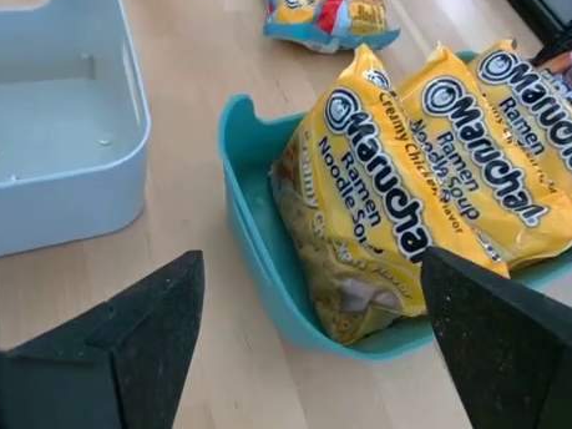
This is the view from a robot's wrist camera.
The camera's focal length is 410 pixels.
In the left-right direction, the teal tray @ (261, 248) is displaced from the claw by 0.016m to the left.
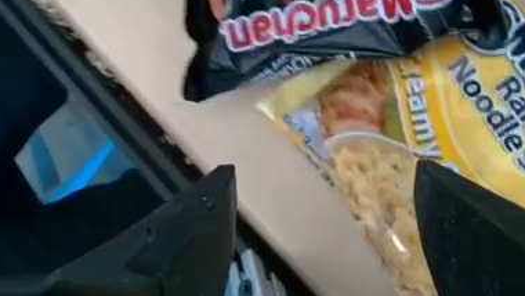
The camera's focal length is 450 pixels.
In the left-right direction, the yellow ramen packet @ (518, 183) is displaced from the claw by 0.068m to the right.
